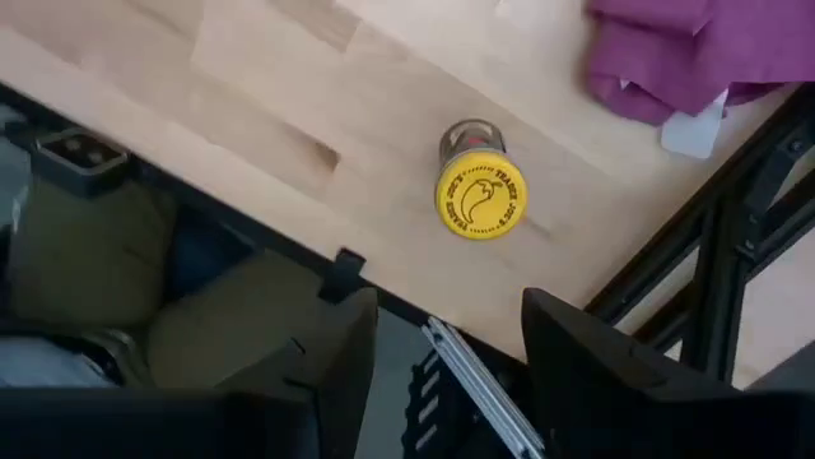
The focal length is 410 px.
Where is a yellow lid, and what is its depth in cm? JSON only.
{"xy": [480, 195], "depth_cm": 22.0}
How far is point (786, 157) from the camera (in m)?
0.275
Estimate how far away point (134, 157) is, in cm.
33.7
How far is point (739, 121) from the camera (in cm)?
28.9
